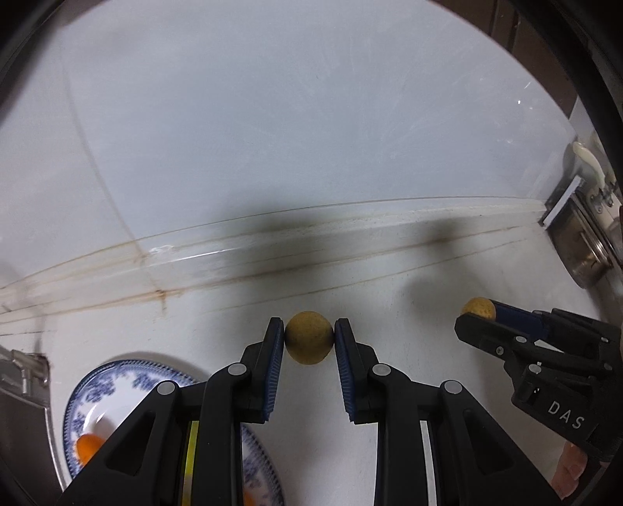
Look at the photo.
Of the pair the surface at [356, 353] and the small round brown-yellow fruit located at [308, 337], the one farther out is the small round brown-yellow fruit located at [308, 337].
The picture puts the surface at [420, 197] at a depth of 0.220 metres.
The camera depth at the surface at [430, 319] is 0.211 metres.
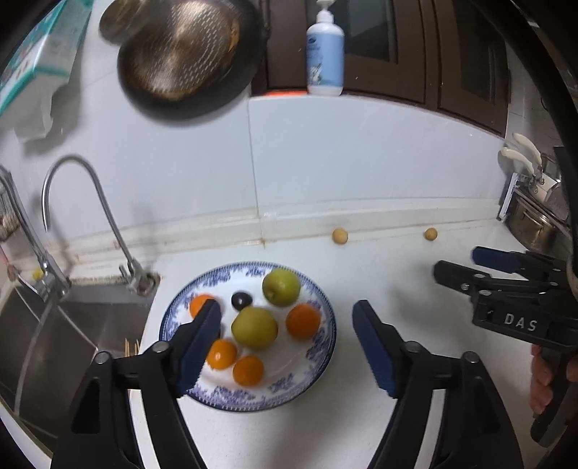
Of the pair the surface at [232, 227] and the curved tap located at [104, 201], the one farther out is the surface at [232, 227].
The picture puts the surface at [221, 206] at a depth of 0.366 metres.
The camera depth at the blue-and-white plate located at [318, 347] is 0.224 metres.
